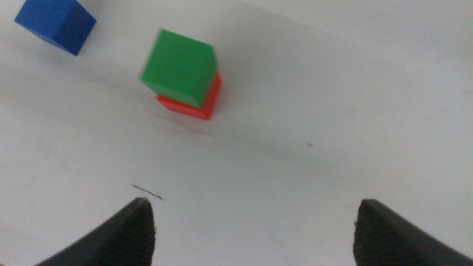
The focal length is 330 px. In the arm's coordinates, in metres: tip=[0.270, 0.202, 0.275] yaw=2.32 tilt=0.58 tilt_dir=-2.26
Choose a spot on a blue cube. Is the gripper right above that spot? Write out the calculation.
Blue cube: at (60, 21)
Where the gripper would land: (262, 212)
Gap right in the image ≈ -0.222 m
Gap up in the image ≈ 0.206 m
Image right, in the arm's axes = (cos(yaw), sin(yaw)) = (cos(2.32), sin(2.32)) = (-0.681, 0.732)
Image up, in the arm's axes = (-sin(yaw), cos(yaw)) = (-0.732, -0.681)
Move = gap right · image right + gap up · image up = -0.222 · (-0.681, 0.732) + 0.206 · (-0.732, -0.681) = (0.000, -0.303) m
Target = tip + move = (0.270, 0.202) + (0.000, -0.303) = (0.270, -0.101) m
Distance to move = √(0.000² + (-0.303)²) = 0.303 m
Lined up (within 0.02 m)? 0.303 ≥ 0.02, so no
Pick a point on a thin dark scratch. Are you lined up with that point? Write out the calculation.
Thin dark scratch: at (134, 185)
Where the gripper would land: (262, 212)
Gap right in the image ≈ -0.148 m
Gap up in the image ≈ 0.030 m
Image right, in the arm's axes = (cos(yaw), sin(yaw)) = (cos(2.32), sin(2.32)) = (-0.681, 0.732)
Image up, in the arm's axes = (-sin(yaw), cos(yaw)) = (-0.732, -0.681)
Move = gap right · image right + gap up · image up = -0.148 · (-0.681, 0.732) + 0.030 · (-0.732, -0.681) = (0.079, -0.129) m
Target = tip + move = (0.270, 0.202) + (0.079, -0.129) = (0.349, 0.073) m
Distance to move = √(0.079² + (-0.129)²) = 0.151 m
Lined up (within 0.02 m)? 0.151 ≥ 0.02, so no
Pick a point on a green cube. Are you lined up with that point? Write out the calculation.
Green cube: at (181, 66)
Where the gripper would land: (262, 212)
Gap right in the image ≈ -0.071 m
Gap up in the image ≈ 0.130 m
Image right, in the arm's axes = (cos(yaw), sin(yaw)) = (cos(2.32), sin(2.32)) = (-0.681, 0.732)
Image up, in the arm's axes = (-sin(yaw), cos(yaw)) = (-0.732, -0.681)
Move = gap right · image right + gap up · image up = -0.071 · (-0.681, 0.732) + 0.130 · (-0.732, -0.681) = (-0.047, -0.141) m
Target = tip + move = (0.270, 0.202) + (-0.047, -0.141) = (0.223, 0.061) m
Distance to move = √((-0.047)² + (-0.141)²) = 0.149 m
Lined up (within 0.02 m)? 0.149 ≥ 0.02, so no
